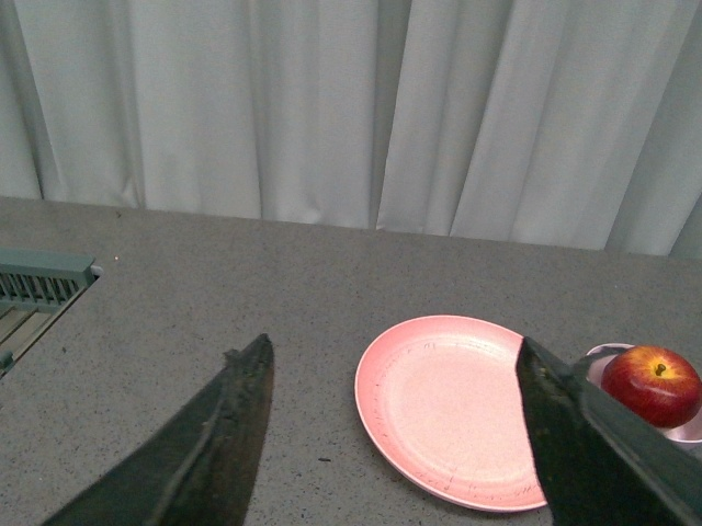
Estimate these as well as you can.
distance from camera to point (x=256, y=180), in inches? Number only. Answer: 28.6
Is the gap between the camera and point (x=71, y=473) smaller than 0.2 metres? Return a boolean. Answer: false
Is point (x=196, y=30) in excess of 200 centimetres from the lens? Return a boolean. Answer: false
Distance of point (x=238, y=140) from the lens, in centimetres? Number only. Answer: 68.8
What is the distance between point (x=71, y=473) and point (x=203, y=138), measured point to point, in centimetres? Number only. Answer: 50.4
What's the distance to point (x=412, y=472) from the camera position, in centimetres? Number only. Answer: 36.6
